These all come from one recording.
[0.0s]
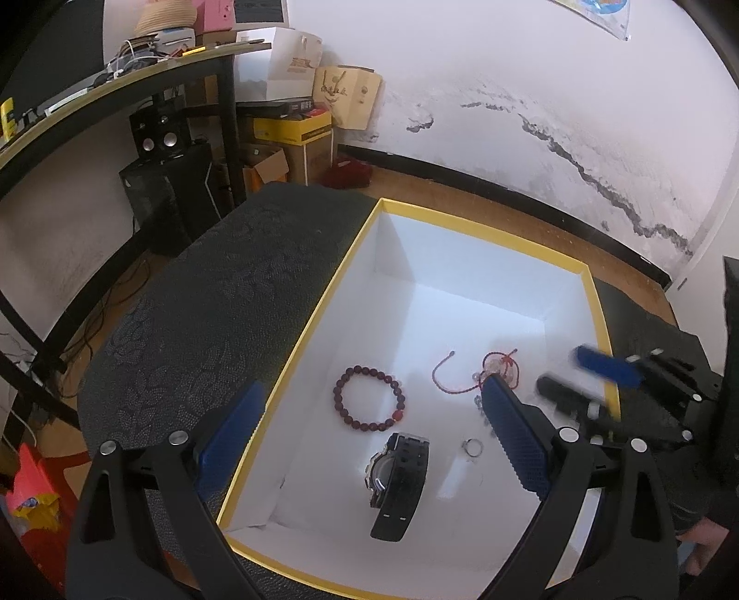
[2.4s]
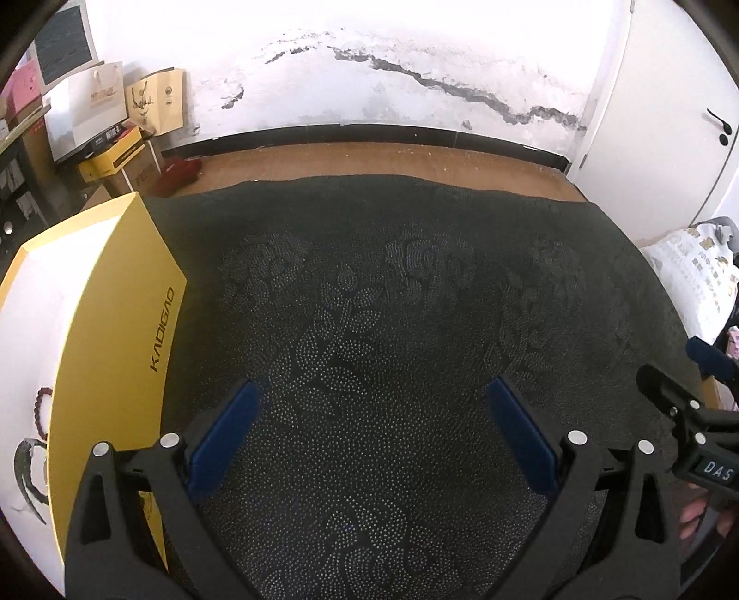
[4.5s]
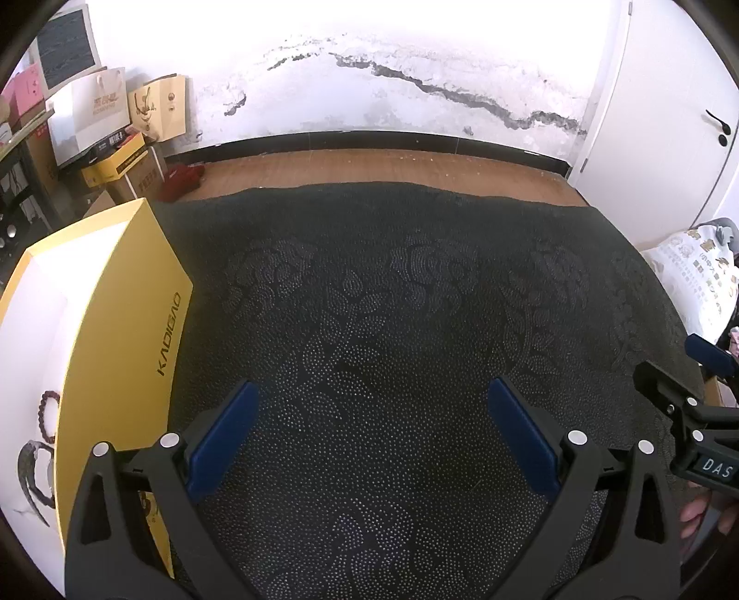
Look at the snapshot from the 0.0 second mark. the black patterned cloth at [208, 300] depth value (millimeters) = 301
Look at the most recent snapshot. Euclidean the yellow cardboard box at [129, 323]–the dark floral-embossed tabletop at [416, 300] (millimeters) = 223
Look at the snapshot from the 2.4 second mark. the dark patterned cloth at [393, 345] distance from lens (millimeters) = 210
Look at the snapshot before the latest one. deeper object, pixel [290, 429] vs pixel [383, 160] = pixel [383, 160]
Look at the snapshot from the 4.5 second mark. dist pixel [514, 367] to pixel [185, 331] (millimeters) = 280
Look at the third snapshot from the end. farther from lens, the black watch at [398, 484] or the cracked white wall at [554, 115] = cracked white wall
